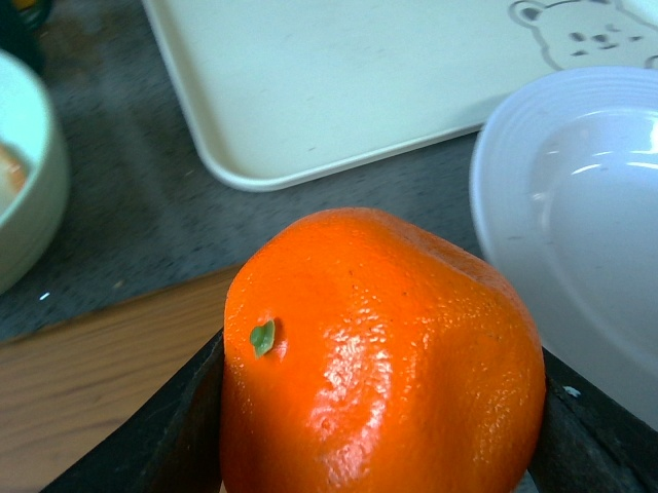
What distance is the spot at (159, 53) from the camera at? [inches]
About 10.2 in.
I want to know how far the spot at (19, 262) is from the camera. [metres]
Around 0.150 m.
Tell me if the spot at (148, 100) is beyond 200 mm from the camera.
yes
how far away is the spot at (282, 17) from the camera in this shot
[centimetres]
Looks like 28.7 cm.
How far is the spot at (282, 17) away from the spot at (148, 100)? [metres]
Around 0.116 m, point to point.
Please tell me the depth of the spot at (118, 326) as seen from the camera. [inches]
6.4 in.
